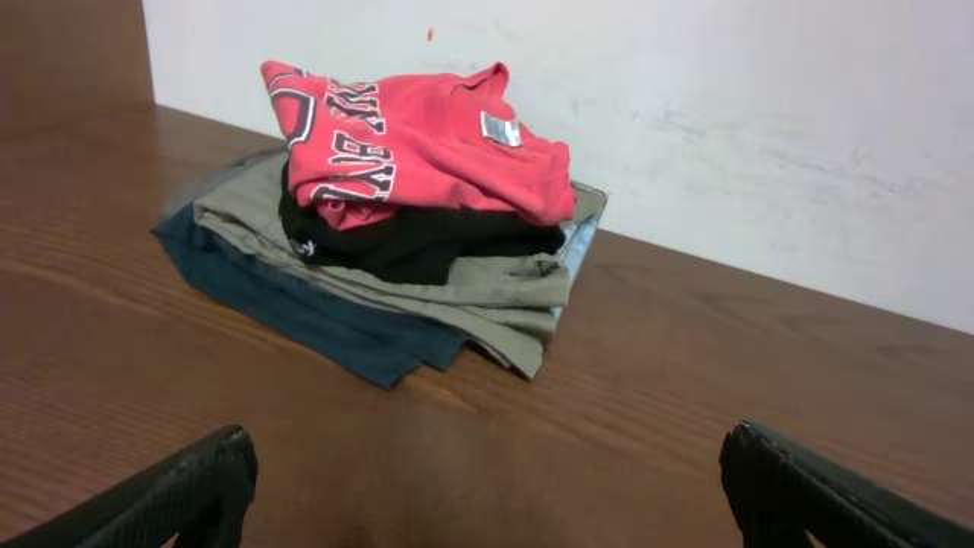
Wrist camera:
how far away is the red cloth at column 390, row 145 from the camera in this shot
357 mm

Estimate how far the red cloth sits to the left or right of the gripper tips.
left: 73 mm

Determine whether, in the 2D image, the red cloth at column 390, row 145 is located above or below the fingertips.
above

